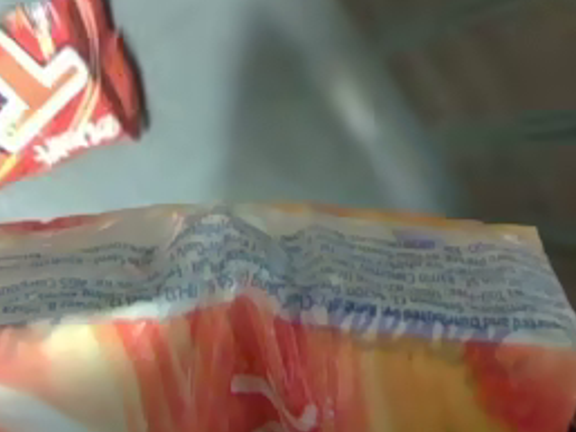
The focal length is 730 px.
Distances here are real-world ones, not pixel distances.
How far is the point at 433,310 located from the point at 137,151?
16.6 centimetres

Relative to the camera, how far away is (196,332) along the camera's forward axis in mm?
68

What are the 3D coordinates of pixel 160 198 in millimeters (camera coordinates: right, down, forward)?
(-40, -6, 225)

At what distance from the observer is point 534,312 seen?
0.234 ft

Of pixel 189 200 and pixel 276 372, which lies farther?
pixel 189 200

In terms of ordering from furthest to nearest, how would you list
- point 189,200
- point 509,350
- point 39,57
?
1. point 189,200
2. point 39,57
3. point 509,350

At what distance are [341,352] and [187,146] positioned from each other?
166 millimetres

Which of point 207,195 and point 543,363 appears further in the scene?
point 207,195

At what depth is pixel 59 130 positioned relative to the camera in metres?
0.201

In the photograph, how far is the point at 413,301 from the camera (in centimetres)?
7.1

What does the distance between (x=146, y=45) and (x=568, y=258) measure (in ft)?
0.448

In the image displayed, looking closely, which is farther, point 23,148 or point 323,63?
point 323,63

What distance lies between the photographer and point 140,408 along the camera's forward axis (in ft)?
0.225

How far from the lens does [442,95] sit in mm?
207

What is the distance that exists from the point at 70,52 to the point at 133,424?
15.3 cm

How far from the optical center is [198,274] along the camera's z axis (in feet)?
0.235

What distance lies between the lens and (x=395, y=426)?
0.231ft

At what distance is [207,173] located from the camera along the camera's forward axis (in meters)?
0.227

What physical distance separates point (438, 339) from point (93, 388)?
0.032m

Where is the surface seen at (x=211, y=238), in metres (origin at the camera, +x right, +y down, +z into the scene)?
(-0.008, 0.002, 0.077)

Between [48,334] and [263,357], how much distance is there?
20 millimetres

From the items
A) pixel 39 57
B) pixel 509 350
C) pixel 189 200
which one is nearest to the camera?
pixel 509 350

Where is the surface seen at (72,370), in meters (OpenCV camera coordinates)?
(-0.020, 0.014, 0.067)
